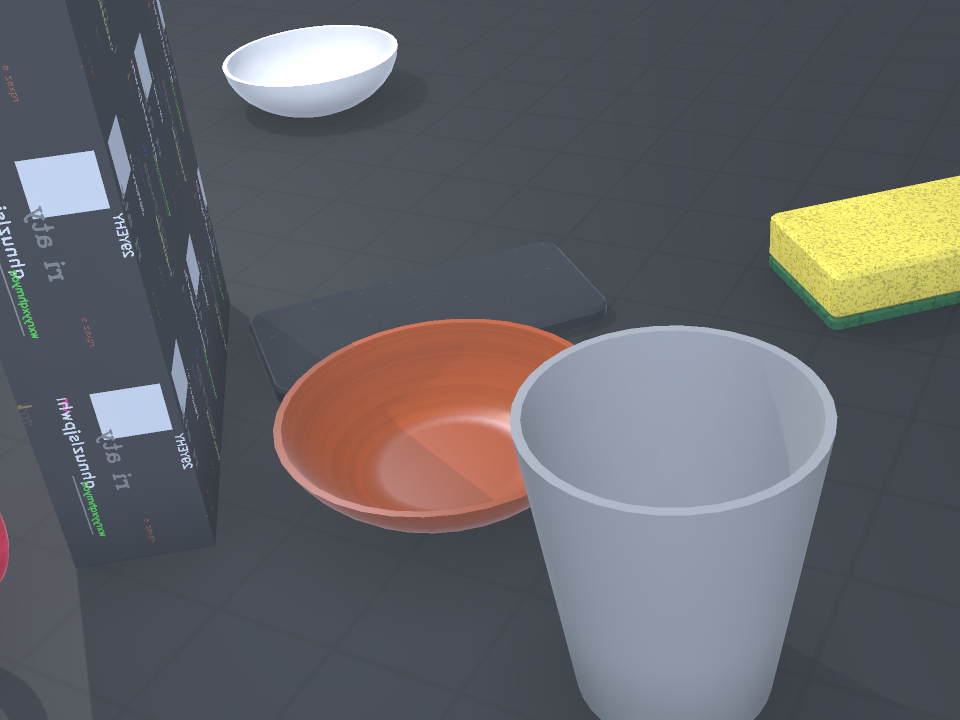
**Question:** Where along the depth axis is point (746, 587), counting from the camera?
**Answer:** About 13.0 inches.

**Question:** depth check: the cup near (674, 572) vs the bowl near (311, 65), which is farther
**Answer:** The bowl.

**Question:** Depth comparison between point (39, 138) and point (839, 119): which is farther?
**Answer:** Point (839, 119).

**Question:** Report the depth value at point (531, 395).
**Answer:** About 14.3 inches.

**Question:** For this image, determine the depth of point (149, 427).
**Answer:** About 17.3 inches.

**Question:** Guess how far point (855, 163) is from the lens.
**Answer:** About 27.5 inches.

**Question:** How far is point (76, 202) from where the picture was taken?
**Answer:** About 15.4 inches.

